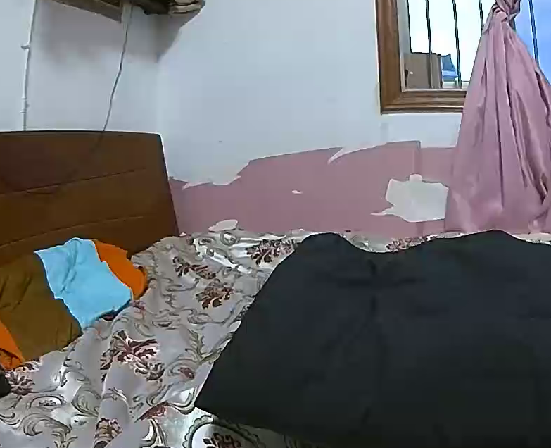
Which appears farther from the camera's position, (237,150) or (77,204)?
(237,150)

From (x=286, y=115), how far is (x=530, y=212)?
0.965m

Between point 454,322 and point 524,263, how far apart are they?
14.1 centimetres

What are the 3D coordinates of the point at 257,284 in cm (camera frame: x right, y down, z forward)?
(-4.3, 14.6, 105.1)

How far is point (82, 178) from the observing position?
1.325 meters

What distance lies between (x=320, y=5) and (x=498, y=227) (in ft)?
3.575

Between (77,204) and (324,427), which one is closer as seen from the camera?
(324,427)

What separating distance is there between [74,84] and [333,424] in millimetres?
1504

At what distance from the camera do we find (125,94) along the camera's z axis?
165.9 centimetres

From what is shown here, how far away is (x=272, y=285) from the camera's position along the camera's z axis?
1.423ft

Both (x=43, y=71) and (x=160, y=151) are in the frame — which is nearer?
(x=43, y=71)

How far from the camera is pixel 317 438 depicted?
300mm

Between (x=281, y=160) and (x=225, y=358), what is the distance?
1382 mm

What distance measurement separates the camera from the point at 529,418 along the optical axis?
10.05 inches

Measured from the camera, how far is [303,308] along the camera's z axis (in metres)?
0.387

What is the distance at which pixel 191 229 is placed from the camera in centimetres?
186.3

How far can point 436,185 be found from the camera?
1.475 meters

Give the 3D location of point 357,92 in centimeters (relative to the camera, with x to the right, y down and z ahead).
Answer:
(28.1, -49.9, 155.8)

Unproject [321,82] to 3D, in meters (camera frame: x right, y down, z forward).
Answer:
(0.155, -0.549, 1.603)

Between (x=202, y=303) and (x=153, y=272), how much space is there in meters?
0.353

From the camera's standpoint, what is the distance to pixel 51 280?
39.11 inches

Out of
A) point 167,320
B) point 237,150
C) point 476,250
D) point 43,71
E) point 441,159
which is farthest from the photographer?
point 237,150

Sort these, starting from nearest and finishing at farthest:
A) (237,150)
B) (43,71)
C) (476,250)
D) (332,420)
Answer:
1. (332,420)
2. (476,250)
3. (43,71)
4. (237,150)
